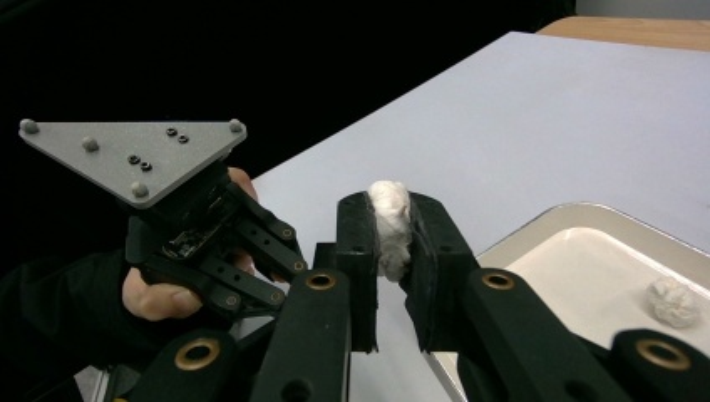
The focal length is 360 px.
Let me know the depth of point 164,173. Its depth is about 15.3cm.
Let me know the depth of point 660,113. Its depth is about 30.4cm.
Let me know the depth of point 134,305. Its depth is about 21.4cm.
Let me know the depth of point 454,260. Its depth is about 7.3cm.
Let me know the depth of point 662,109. Its depth is about 30.5cm.
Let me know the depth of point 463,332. Its depth is about 7.6cm.
